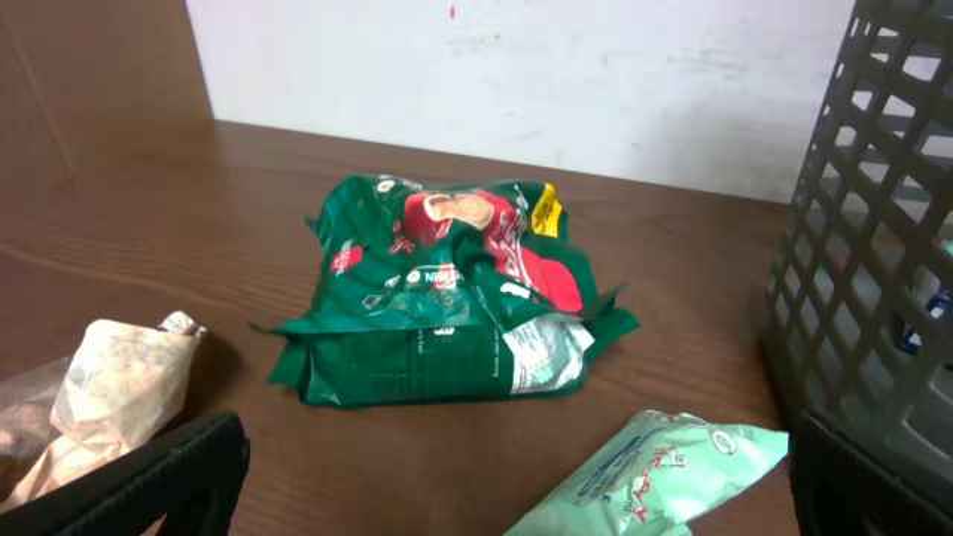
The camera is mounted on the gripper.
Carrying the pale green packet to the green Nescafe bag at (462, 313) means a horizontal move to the left in the frame.
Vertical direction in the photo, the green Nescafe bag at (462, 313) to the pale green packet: down.
